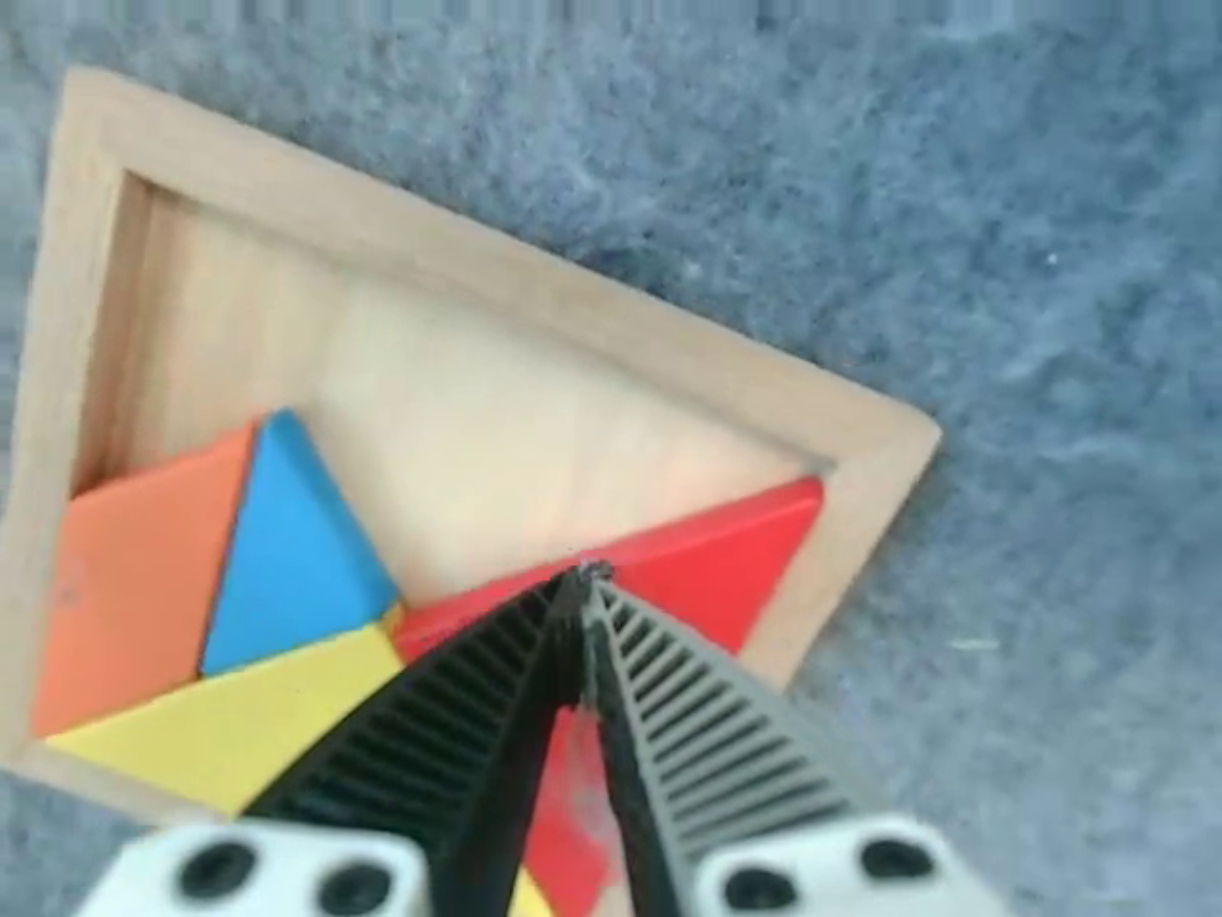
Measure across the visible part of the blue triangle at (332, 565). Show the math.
Physical size ≈ 2.3 cm
Edge pixels: (233, 539), (390, 580)
Size in the image = √((390 − 233)² + (580 − 539)²) = 162 px
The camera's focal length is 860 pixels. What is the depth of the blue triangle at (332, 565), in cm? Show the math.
Depth = focal length × physical size / size in the image = 860 × 2.3 / 162 = 12.2 cm
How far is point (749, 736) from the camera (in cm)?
8.5
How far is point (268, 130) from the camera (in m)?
0.11
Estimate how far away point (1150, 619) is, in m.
0.13
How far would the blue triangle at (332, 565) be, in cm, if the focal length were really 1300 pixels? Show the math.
Depth = focal length × physical size / size in the image = 1300 × 2.3 / 162 = 18.5 cm
